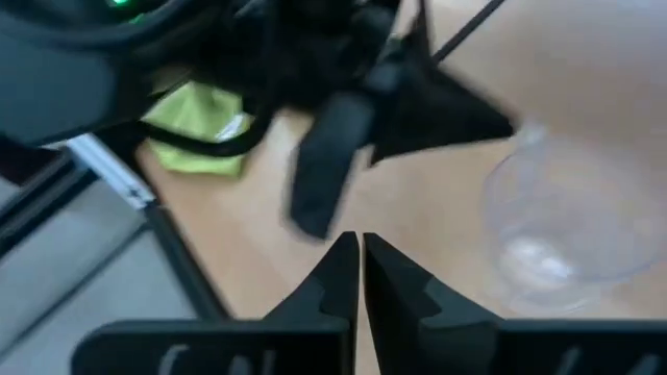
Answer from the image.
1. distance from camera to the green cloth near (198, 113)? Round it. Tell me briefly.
15 inches, roughly.
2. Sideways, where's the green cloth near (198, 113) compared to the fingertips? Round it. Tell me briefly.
About 7 inches to the left, I think.
